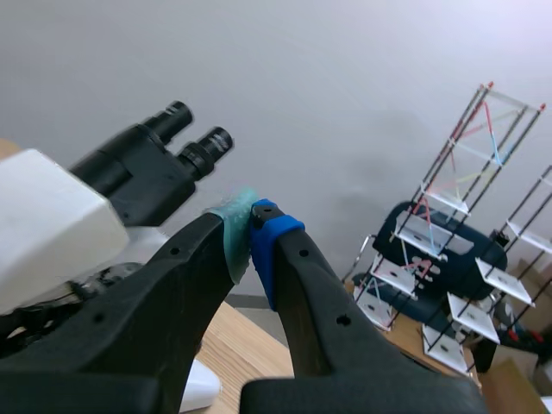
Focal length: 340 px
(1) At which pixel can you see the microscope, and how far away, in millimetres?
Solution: (47, 216), 209 millimetres
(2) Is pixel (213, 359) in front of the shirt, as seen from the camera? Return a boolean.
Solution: I don't see the shirt anywhere in the frame.
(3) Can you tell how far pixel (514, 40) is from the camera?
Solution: 1168 millimetres.
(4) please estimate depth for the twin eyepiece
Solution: 334 millimetres.
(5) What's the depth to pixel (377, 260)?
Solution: 1224 millimetres.
